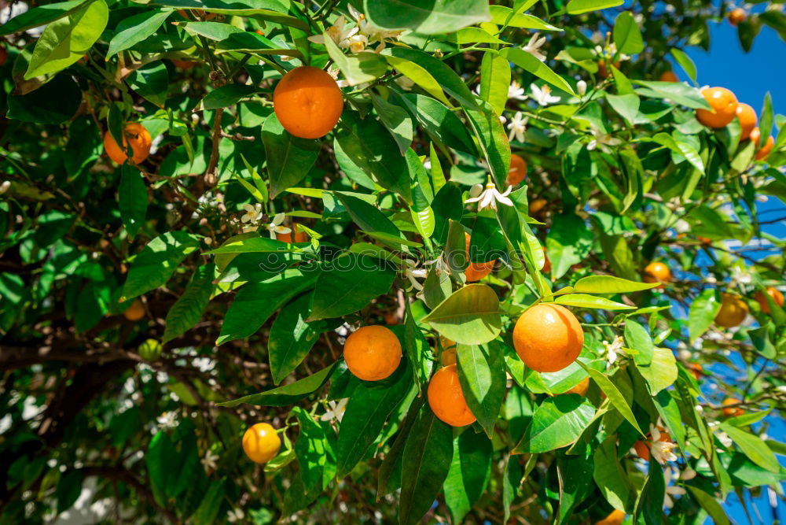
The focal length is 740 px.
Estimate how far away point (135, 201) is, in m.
0.843
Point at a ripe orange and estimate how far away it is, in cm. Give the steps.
Position in the image: (548, 337)
Endpoints: (513, 334), (583, 341)
Size in pixels = sqrt((583 - 513)^2 + (341 - 334)^2) = 70 px
True size ≈ 5.6 cm
Distance = focal length * true size / size in pixels = 740 * 5.6 / 70 = 59.2 cm
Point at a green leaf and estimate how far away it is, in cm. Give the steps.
Position in the image: (287, 391)
Endpoints: (216, 404), (332, 372)
Size in pixels = sqrt((332 - 216)^2 + (404 - 372)^2) = 120 px
True size ≈ 11.9 cm
Distance = focal length * true size / size in pixels = 740 * 11.9 / 120 = 73.4 cm
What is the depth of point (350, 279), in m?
0.635
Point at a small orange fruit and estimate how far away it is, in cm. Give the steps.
Position in the image: (307, 102)
Endpoints: (295, 68), (321, 136)
Size in pixels = sqrt((321 - 295)^2 + (136 - 68)^2) = 73 px
True size ≈ 5.8 cm
Distance = focal length * true size / size in pixels = 740 * 5.8 / 73 = 58.8 cm
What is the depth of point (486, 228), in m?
0.684
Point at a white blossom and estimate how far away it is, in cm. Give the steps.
Position in the image: (491, 197)
Endpoints: (464, 202), (512, 190)
Size in pixels = sqrt((512 - 464)^2 + (202 - 190)^2) = 49 px
True size ≈ 4.5 cm
Distance = focal length * true size / size in pixels = 740 * 4.5 / 49 = 68.0 cm
